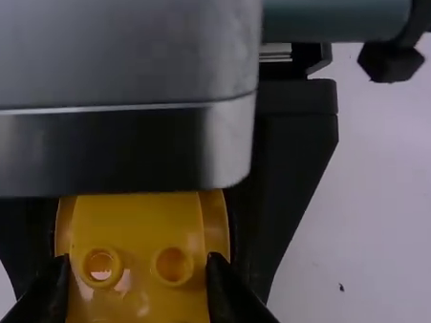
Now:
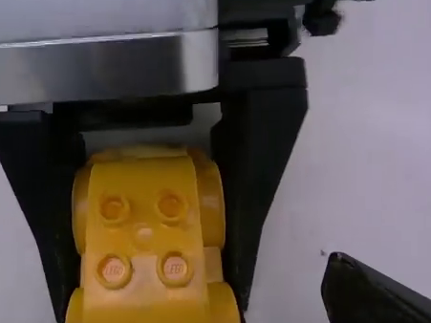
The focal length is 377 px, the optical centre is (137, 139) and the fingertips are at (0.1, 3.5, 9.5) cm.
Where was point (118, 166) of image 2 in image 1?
[108, 200]
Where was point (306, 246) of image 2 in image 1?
[323, 278]
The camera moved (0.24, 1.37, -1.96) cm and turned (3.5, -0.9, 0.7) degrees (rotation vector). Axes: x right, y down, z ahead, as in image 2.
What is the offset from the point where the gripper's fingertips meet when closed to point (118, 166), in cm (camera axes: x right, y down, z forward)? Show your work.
Match in image 1: (108, 200)
Lens distortion: small
Without the rotation = (108, 200) rotated by (-3.5, 0.9, -0.7) degrees = (115, 224)
Disparity in y = 224 − 166 = 58 px
Pixels from centre = 224 − 139 = 85 px
Depth = (focal length × move down − pixels from centre × move ahead) / disparity = (377 × 1.37 − 85 × (-1.96)) / 58 = (516.49 − (-166.6)) / 58 = 683.09 / 58 = 11.8 cm
Right of the camera = (x − centre x) × depth / focal length = (118 − 137) × 11.8 / 377 = -0.6 cm
Down from the camera = (y − centre y) × depth / focal length = (166 − 139) × 11.8 / 377 = 0.8 cm
From the fingertips = (right, down, depth) − fingertips = (-0.6, 0.8, 11.8) − (0.1, 3.5, 9.5) = (-0.7, -2.7, 2.3) cm
Between the fingers? no
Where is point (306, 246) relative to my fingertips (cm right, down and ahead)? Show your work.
Match in image 1: (323, 278)
Lens distortion: small
Without the rotation = (323, 278) rotated by (-3.5, 0.9, -0.7) degrees = (337, 304)
Disparity in y = 304 − 246 = 58 px
Pixels from centre = 304 − 139 = 165 px
Depth = (focal length × move down − pixels from centre × move ahead) / disparity = (377 × 1.37 − 165 × (-1.96)) / 58 = (516.49 − (-323.4)) / 58 = 839.89 / 58 = 14.5 cm
Right of the camera = (x − centre x) × depth / focal length = (306 − 137) × 14.5 / 377 = 6.5 cm
Down from the camera = (y − centre y) × depth / focal length = (246 − 139) × 14.5 / 377 = 4.1 cm
From the fingertips = (right, down, depth) − fingertips = (6.5, 4.1, 14.5) − (0.1, 3.5, 9.5) = (6.4, 0.6, 5.0) cm
Between the fingers? no
